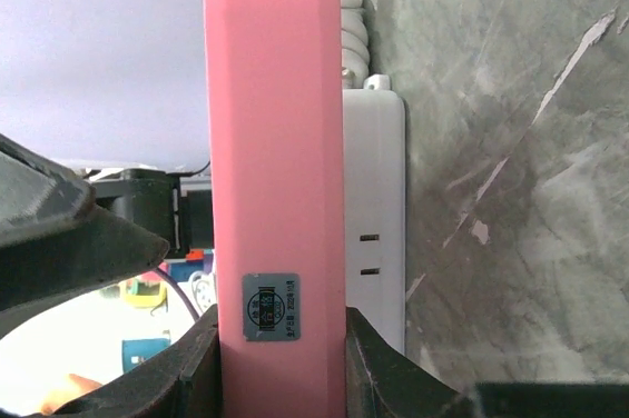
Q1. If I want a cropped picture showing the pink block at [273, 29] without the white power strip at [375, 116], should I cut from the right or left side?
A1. Right

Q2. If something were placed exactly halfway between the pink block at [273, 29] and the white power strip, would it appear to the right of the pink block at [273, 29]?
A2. Yes

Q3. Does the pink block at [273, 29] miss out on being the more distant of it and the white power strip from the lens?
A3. Yes

